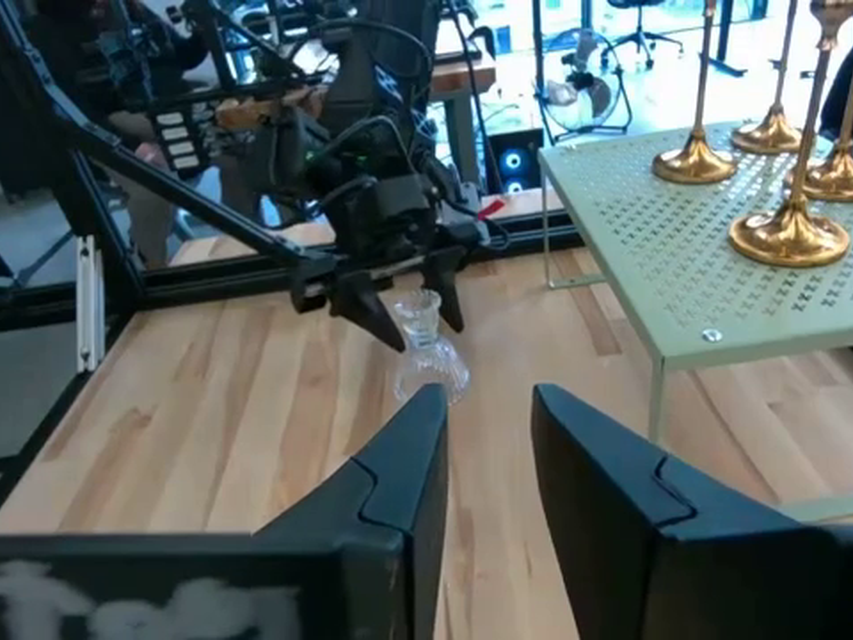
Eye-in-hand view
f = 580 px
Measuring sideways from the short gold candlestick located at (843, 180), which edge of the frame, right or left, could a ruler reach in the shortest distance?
right
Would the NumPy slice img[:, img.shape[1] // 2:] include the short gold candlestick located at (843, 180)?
yes
